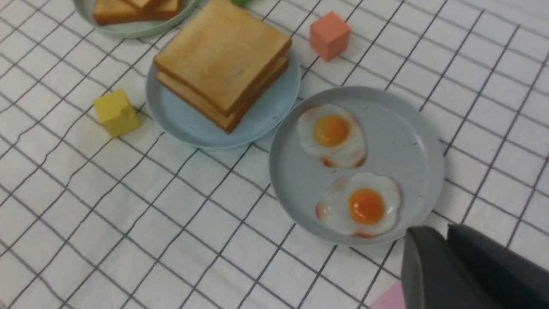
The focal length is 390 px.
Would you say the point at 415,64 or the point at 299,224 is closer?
the point at 299,224

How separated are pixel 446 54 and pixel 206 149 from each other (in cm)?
32.0

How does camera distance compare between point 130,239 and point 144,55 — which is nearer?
point 130,239

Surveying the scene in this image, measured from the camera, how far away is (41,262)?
1.334 ft

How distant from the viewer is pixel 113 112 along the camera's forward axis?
0.444 m

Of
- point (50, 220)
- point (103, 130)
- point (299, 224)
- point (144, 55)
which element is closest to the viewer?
point (299, 224)

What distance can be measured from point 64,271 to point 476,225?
1.387 ft

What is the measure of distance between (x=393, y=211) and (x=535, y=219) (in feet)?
0.472

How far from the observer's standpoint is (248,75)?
17.09 inches

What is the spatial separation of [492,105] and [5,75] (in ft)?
2.014

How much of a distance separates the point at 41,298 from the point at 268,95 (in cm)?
32.3

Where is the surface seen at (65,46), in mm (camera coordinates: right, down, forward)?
(-280, -145, 537)

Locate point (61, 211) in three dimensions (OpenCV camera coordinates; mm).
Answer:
(-232, 62, 431)

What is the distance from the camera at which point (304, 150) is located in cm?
44.2

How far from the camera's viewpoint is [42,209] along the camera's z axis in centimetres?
43.4

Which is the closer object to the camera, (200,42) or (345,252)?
(345,252)

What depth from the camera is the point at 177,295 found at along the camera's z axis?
38.3 centimetres

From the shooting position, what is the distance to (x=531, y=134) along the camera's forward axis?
43.6cm

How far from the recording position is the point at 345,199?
410mm

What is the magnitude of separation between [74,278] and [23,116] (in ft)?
0.733

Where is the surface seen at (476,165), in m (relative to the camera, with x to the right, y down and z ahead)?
(0.222, 0.013, 0.424)

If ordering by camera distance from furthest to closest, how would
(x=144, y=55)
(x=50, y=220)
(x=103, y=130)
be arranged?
(x=144, y=55), (x=103, y=130), (x=50, y=220)

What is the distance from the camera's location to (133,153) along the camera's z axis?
459 millimetres
